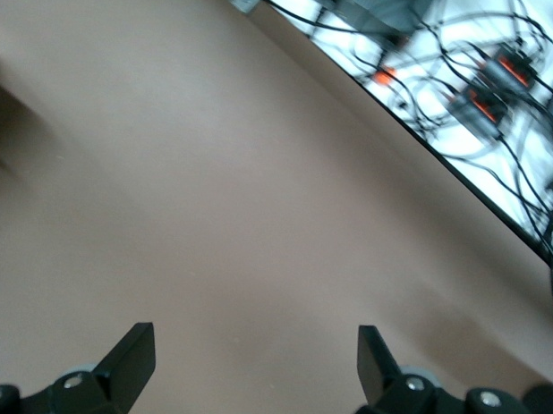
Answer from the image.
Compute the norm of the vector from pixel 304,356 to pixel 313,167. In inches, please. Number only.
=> 12.3
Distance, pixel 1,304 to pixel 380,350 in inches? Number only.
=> 25.4
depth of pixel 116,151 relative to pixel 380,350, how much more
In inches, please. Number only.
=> 16.9
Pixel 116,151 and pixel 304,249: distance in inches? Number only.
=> 13.4
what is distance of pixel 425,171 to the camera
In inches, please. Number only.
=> 22.7
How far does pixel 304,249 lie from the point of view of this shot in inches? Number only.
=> 22.4
